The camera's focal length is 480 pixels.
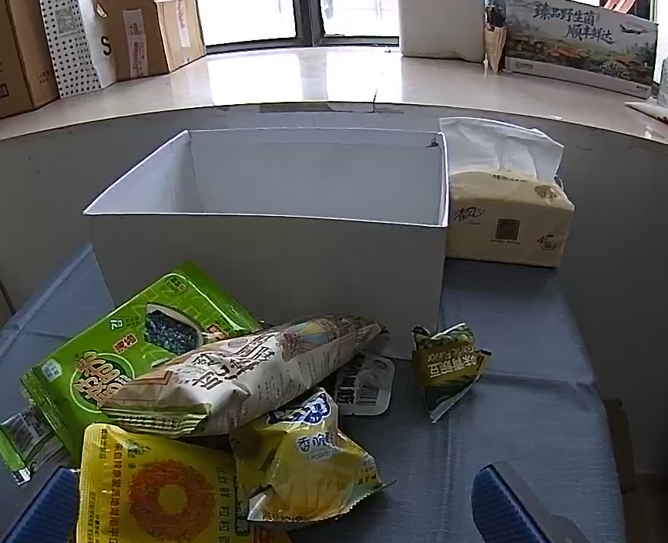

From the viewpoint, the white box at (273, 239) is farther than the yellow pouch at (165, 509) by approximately eleven centimetres.
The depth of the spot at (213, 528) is twenty-two centimetres.
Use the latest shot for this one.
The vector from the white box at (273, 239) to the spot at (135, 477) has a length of eighteen centimetres.
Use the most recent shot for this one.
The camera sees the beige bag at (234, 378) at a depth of twenty-two centimetres.
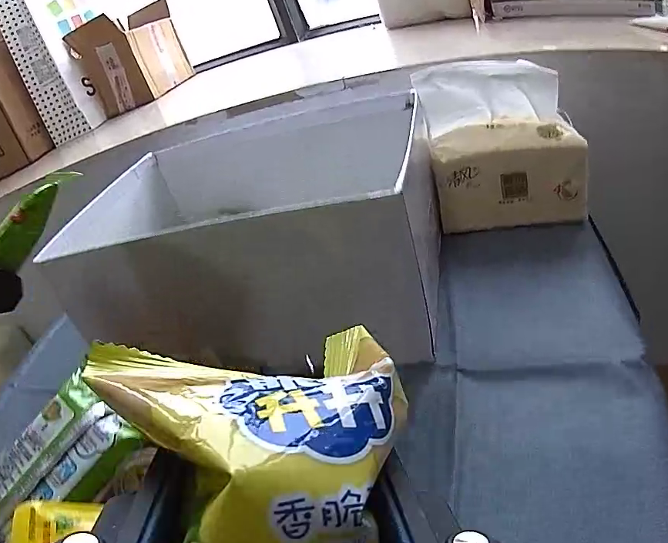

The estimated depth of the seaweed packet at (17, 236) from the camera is sixteen centimetres.
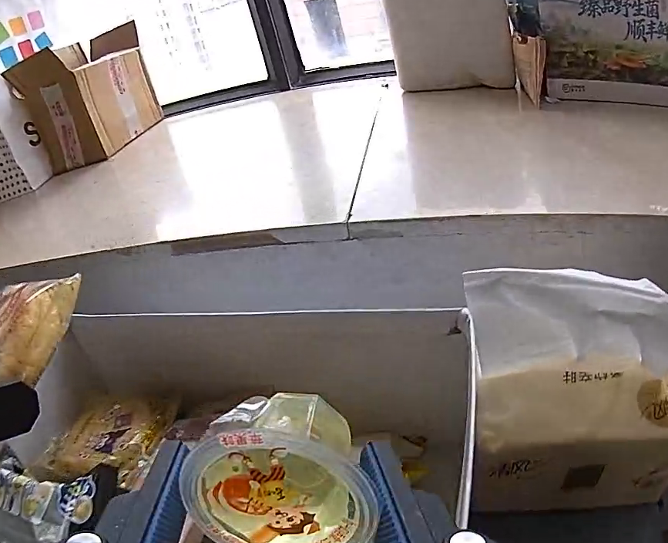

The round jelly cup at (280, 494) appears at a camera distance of ten centimetres.
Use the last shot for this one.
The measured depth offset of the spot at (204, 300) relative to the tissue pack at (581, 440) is seventeen centimetres.
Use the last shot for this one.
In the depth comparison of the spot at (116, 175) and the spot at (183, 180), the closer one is the spot at (183, 180).
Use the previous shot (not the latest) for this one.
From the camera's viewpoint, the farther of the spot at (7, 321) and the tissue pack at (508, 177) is the spot at (7, 321).
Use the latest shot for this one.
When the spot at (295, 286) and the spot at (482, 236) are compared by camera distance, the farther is the spot at (295, 286).
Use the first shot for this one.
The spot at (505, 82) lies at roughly sixty-eight centimetres from the camera.
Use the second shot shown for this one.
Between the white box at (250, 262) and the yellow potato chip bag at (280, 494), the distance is twenty-one centimetres.
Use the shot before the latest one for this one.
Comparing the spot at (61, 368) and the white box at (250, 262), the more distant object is the spot at (61, 368).
